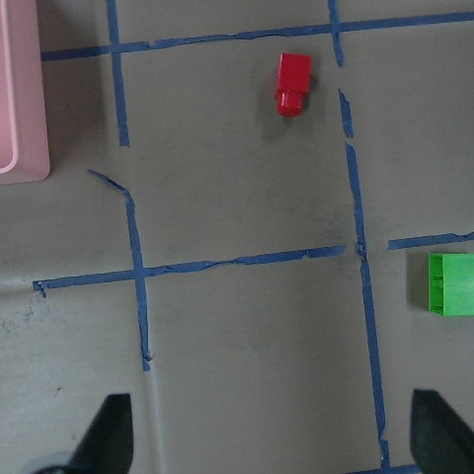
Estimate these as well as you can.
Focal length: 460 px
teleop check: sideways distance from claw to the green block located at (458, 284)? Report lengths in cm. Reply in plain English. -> Should be 21.1 centimetres to the right.
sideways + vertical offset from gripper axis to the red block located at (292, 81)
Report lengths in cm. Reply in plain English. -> It's 4.4 centimetres to the right and 17.9 centimetres up.
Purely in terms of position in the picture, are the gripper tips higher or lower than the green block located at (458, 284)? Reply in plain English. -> In the picture, the gripper tips appear lower than the green block located at (458, 284).
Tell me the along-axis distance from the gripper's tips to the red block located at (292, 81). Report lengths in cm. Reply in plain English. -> 31.9 centimetres from the fingertips.
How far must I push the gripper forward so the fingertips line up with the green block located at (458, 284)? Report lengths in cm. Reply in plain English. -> Looks like 29.9 centimetres.
